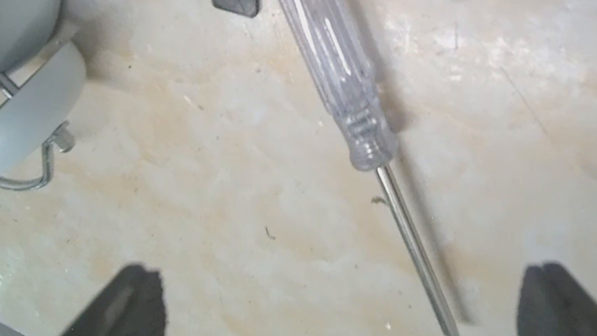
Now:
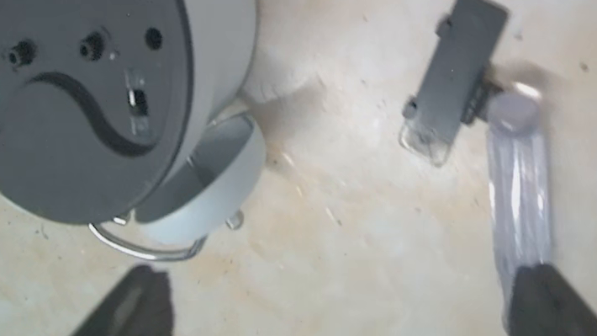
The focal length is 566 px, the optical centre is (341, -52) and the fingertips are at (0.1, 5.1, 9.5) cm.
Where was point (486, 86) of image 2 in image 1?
out of view
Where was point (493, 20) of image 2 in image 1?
out of view
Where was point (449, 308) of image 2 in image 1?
[318, 161]
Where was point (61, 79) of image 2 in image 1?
out of view
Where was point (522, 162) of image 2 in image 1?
out of view
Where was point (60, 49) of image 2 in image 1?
out of view
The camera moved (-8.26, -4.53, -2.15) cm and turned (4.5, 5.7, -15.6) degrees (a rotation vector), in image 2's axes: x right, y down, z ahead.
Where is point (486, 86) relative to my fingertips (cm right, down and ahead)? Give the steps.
Match in image 1: out of view, so can't triangulate
Estimated depth ≈ 17.7 cm
Right of the camera ≈ 4.5 cm
Down from the camera ≈ 4.0 cm
Offset = (right, down, depth) − fingertips = (4.5, 4.0, 17.7) − (0.1, 5.1, 9.5) = (4.4, -1.1, 8.2) cm
Would the fingertips close on that exact spot? no
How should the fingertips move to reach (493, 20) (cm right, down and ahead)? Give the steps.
Match in image 1: out of view, so can't triangulate
Estimated depth ≈ 17.5 cm
Right of the camera = (x − centre x) × depth / focal length = (493 − 341) × 17.5 / 566 = 4.7 cm
Down from the camera = (y − centre y) × depth / focal length = (20 − (-52)) × 17.5 / 566 = 2.2 cm
Offset = (right, down, depth) − fingertips = (4.7, 2.2, 17.5) − (0.1, 5.1, 9.5) = (4.6, -2.9, 8.0) cm
Would the fingertips close on that exact spot? no
